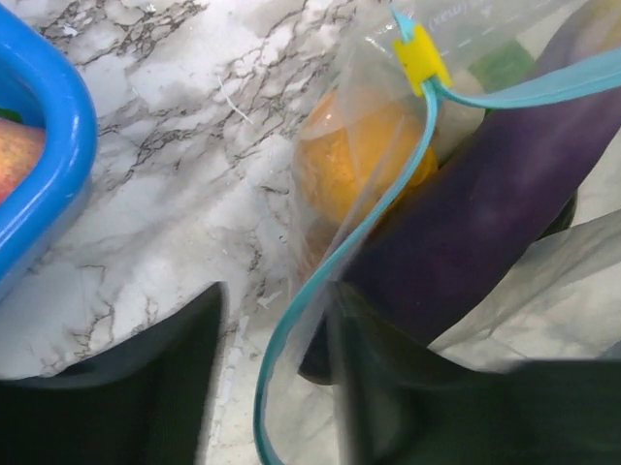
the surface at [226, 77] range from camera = 29.3 cm
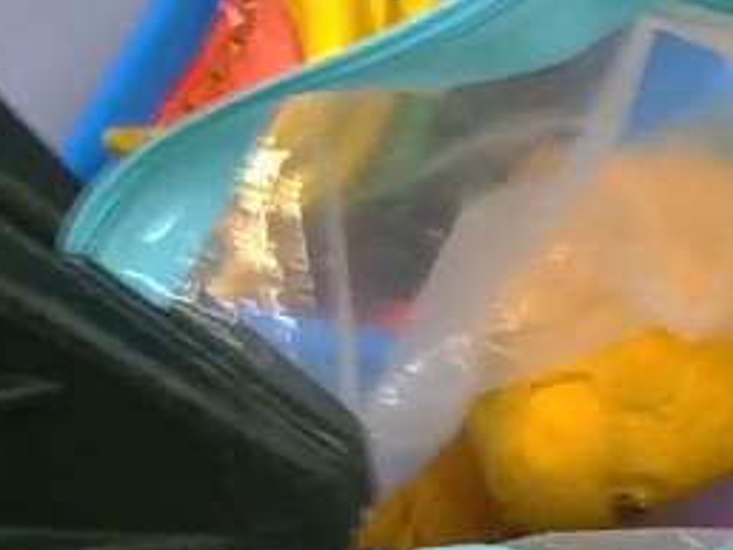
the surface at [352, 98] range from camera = 16.0 cm
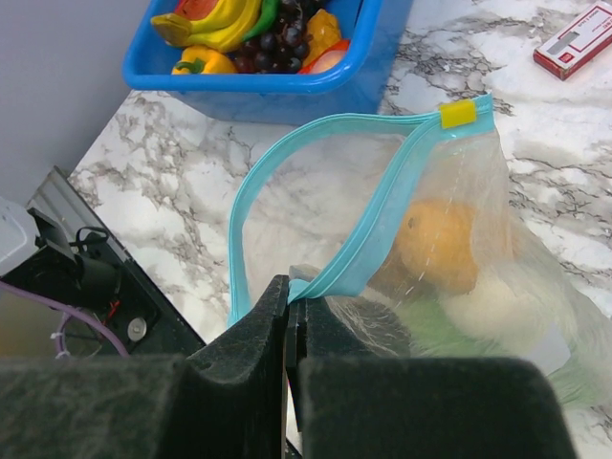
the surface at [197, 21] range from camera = 46.7 cm
